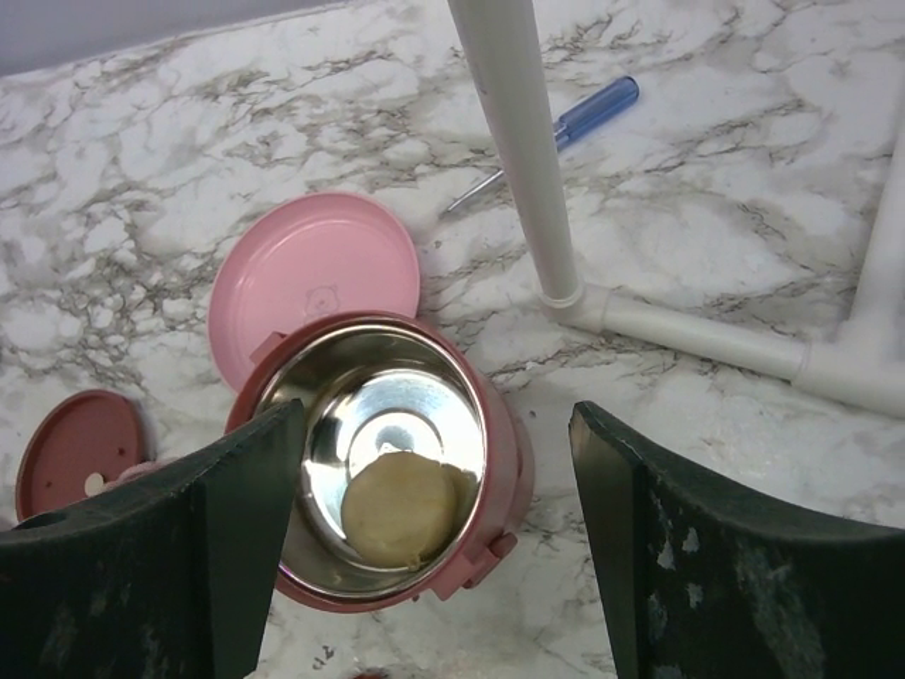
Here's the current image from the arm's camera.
1. aligned with the white pipe @ column 498, row 28 within 5 centimetres?
[A] Yes [B] No
B
2. Is the white pipe @ column 498, row 28 beyond where the jaws end up after a 6 centimetres advance along their pointing direction?
[A] Yes [B] No
A
